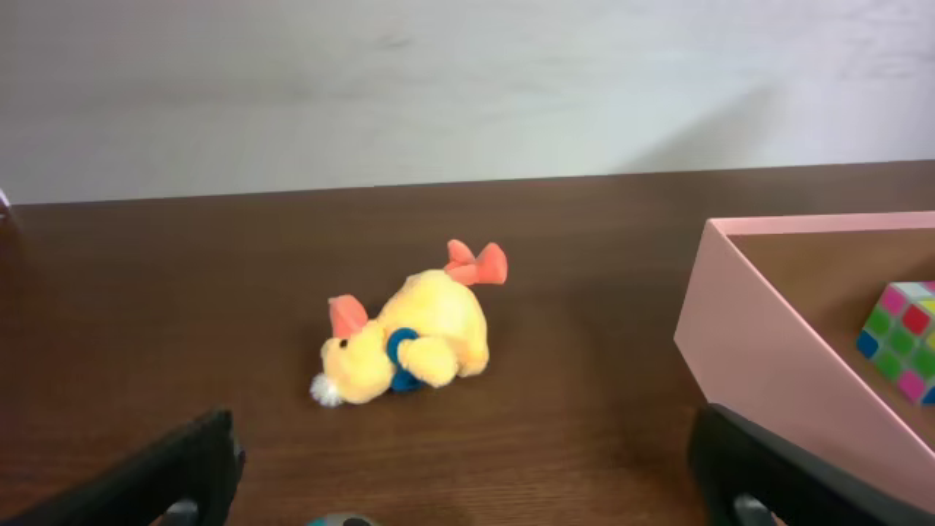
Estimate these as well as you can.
<question>Tell the distance of the fingers tips to the colour cube.
(A) 1275mm (B) 675mm (C) 357mm</question>
<answer>(C)</answer>
<question>How far should I advance the hand so its fingertips are level with the yellow plush duck?
(A) 279mm (B) 172mm</question>
<answer>(B)</answer>
<question>What direction, left or right, puts the gripper in line with the yellow plush duck?
(A) right (B) left</question>
<answer>(B)</answer>
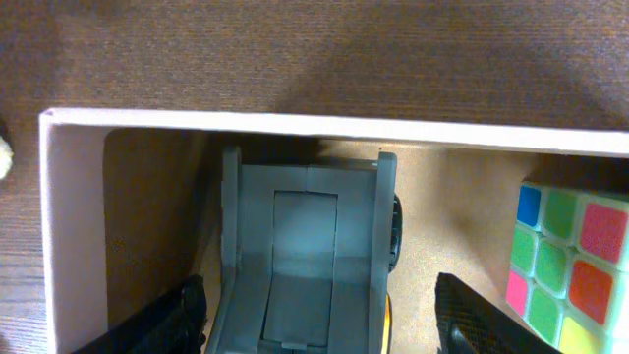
<question>Tell the distance of the fingers tips to the cube at pixel <525, 236>.
(A) 101mm (B) 49mm</question>
<answer>(A)</answer>
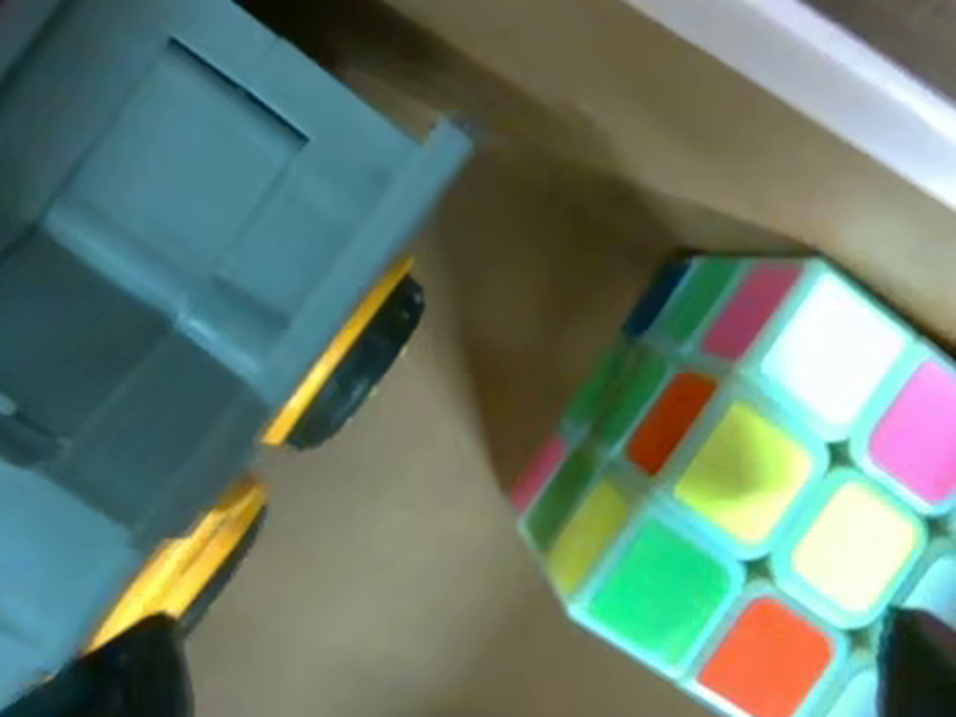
<question>Tell the distance of the fingers tips to the colour cube.
(A) 21mm (B) 10mm (C) 47mm</question>
<answer>(C)</answer>
